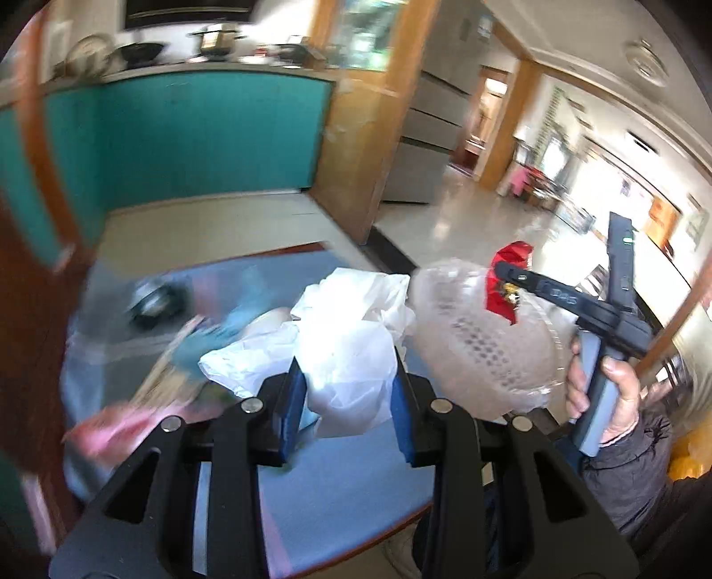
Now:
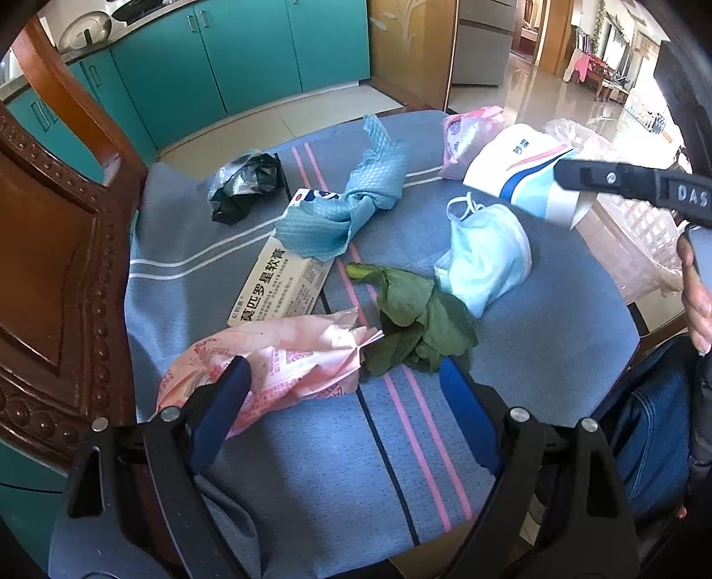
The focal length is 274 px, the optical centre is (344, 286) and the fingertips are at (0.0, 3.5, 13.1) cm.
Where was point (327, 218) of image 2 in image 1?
[205, 348]
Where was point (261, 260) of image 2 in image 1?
[157, 368]
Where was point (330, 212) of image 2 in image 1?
[205, 346]
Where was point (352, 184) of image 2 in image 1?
[229, 323]
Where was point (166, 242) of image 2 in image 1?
[94, 332]
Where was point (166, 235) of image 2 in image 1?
[95, 327]
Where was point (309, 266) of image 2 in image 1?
[187, 381]
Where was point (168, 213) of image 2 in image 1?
[99, 308]
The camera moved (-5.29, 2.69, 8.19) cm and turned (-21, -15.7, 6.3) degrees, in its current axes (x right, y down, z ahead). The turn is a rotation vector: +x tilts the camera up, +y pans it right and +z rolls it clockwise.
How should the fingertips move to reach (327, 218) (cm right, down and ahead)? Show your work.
Same point in image 1: (205, 348)
Lens distortion: too large to triangulate
Depth by eye ~ 19.7 cm
Right of the camera = (x - centre x) * depth / focal length = (327 - 344) * 19.7 / 274 = -1.2 cm
Down from the camera = (y - centre y) * depth / focal length = (218 - 286) * 19.7 / 274 = -4.9 cm
Offset = (right, down, depth) - fingertips = (-1.2, -4.9, 19.7) - (0.0, 3.5, 13.1) = (-1.2, -8.4, 6.6) cm
Would the fingertips close on that exact spot? no
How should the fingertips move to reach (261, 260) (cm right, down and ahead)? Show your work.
Same point in image 1: (157, 368)
Lens distortion: too large to triangulate
Depth by eye ~ 19.3 cm
Right of the camera ~ -6.1 cm
Down from the camera ~ -1.9 cm
Offset = (right, down, depth) - fingertips = (-6.1, -1.9, 19.3) - (0.0, 3.5, 13.1) = (-6.1, -5.4, 6.2) cm
Would the fingertips close on that exact spot? no
